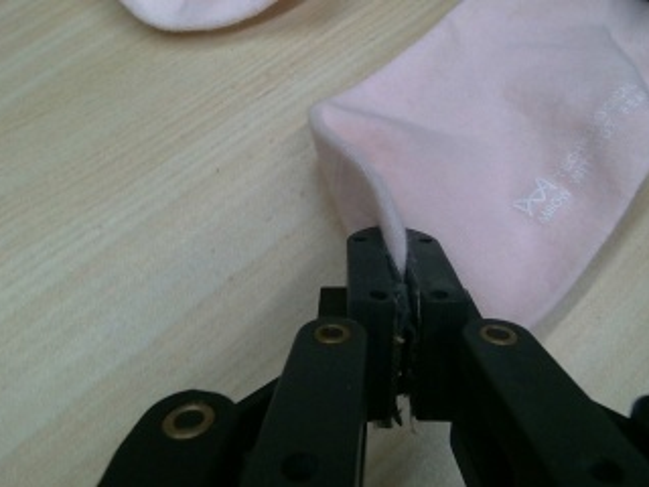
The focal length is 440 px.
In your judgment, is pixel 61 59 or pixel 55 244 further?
pixel 61 59

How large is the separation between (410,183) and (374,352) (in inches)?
1.77

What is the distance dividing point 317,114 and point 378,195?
0.028m

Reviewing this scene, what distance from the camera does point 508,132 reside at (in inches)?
4.39

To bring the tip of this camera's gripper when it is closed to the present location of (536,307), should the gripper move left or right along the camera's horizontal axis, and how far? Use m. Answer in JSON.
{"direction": "right", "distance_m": 0.031}

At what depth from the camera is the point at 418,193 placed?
0.103 m

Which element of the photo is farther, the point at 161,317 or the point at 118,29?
the point at 118,29

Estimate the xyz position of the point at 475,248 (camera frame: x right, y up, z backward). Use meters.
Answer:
(0.035, -0.001, -0.099)

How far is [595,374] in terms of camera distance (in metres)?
0.105

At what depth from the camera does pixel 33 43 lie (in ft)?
0.454

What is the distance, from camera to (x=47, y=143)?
12.6 centimetres

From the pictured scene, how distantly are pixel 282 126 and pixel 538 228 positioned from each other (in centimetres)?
7.5

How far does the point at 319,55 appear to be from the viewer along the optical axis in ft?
0.453

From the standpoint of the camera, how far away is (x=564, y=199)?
0.102 meters

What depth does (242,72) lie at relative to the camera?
0.445 ft

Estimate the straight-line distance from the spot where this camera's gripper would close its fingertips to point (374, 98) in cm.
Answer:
4.5

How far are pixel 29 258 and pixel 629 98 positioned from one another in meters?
0.161

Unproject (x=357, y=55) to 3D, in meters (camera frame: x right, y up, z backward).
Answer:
(0.011, 0.059, -0.138)

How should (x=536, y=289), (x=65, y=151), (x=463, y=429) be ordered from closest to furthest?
(x=463, y=429)
(x=536, y=289)
(x=65, y=151)

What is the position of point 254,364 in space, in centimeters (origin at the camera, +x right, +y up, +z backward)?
(-1.7, -2.9, -10.6)

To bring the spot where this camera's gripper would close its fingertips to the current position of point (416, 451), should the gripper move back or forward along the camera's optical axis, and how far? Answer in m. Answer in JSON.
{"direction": "back", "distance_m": 0.017}

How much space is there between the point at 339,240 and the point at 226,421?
64 millimetres

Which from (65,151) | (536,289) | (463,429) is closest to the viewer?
(463,429)

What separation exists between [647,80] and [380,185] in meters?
0.094

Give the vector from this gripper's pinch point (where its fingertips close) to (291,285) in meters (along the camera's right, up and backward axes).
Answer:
(-0.025, -0.004, -0.001)

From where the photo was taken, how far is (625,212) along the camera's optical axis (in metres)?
0.107
